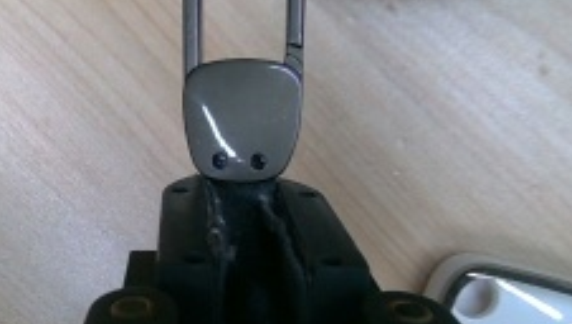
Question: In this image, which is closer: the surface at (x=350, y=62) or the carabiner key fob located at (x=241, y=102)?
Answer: the carabiner key fob located at (x=241, y=102)

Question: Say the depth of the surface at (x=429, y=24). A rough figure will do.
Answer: ~17 cm

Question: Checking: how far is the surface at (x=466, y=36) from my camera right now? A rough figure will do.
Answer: ~17 cm

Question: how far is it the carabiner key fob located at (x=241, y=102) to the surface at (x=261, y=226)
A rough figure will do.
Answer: ~2 cm

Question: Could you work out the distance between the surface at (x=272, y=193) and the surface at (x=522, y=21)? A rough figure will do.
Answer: ~11 cm

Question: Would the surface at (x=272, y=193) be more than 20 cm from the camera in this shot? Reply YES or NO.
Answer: NO

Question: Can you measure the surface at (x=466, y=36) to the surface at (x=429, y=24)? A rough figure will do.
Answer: ~1 cm

